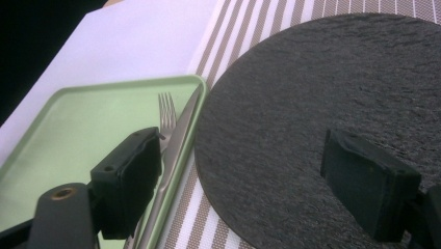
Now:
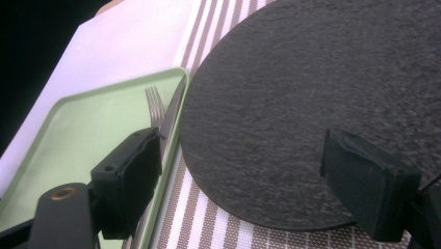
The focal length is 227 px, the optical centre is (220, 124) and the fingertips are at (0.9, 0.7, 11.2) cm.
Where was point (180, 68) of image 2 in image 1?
[196, 77]
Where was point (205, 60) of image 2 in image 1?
[225, 73]
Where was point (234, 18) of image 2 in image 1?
[255, 33]
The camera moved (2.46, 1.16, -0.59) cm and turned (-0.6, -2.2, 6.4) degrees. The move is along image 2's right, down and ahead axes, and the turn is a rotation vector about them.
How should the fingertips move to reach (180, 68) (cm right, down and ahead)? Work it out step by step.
Same point in image 1: (196, 77)
Lens distortion: small
Corrected for the turn = (196, 77) rotated by (0.6, 2.2, -6.4) degrees = (200, 77)
Parallax in x = 200 - 180 = 20 px
Pixels from centre = 200 - 220 = -20 px
Depth = (focal length * move right - pixels from centre * move ahead) / parallax = (227 * 2.46 - (-20) * (-0.59)) / 20 = (558.42 - 11.8) / 20 = 546.62 / 20 = 27.3 cm
Right of the camera = (x - centre x) * depth / focal length = (180 - 220) * 27.3 / 227 = -4.8 cm
Down from the camera = (y - centre y) * depth / focal length = (68 - 124) * 27.3 / 227 = -6.7 cm
Offset = (right, down, depth) - fingertips = (-4.8, -6.7, 27.3) - (0.9, 0.7, 11.2) = (-5.7, -7.4, 16.1) cm
Between the fingers? no
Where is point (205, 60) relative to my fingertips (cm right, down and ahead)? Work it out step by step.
Same point in image 1: (225, 73)
Lens distortion: small
Corrected for the turn = (225, 73) rotated by (0.6, 2.2, -6.4) degrees = (228, 70)
Parallax in x = 228 - 205 = 23 px
Pixels from centre = 228 - 220 = 8 px
Depth = (focal length * move right - pixels from centre * move ahead) / parallax = (227 * 2.46 - 8 * (-0.59)) / 23 = (558.42 - (-4.72)) / 23 = 563.14 / 23 = 24.5 cm
Right of the camera = (x - centre x) * depth / focal length = (205 - 220) * 24.5 / 227 = -1.6 cm
Down from the camera = (y - centre y) * depth / focal length = (60 - 124) * 24.5 / 227 = -6.9 cm
Offset = (right, down, depth) - fingertips = (-1.6, -6.9, 24.5) - (0.9, 0.7, 11.2) = (-2.5, -7.6, 13.3) cm
Between the fingers? no
